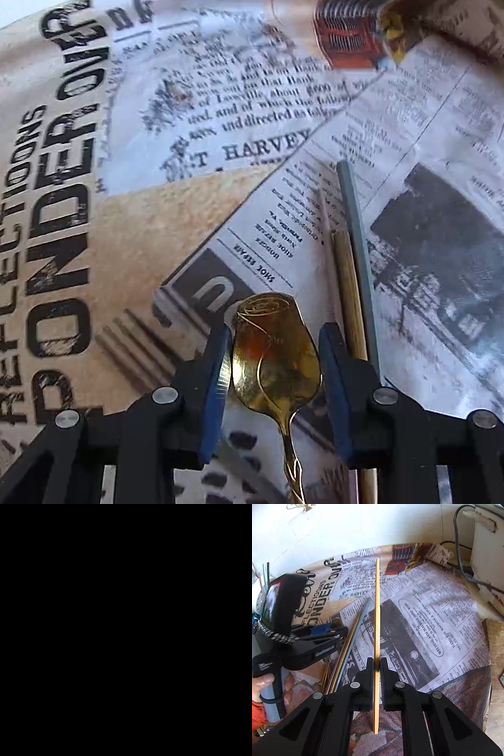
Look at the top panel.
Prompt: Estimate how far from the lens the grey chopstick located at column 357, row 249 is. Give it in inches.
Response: I'd estimate 5.6 inches.

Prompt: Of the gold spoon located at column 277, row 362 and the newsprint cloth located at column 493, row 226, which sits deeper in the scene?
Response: I'd go with the newsprint cloth.

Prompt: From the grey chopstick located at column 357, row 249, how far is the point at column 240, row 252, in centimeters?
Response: It comes to 5.2 centimeters.

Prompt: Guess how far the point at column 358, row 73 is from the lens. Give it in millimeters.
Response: Looks like 192 millimeters.

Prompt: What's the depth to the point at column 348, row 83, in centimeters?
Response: 18.8 centimeters, roughly.

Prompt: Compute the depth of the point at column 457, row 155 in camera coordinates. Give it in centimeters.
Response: Depth: 16.5 centimeters.

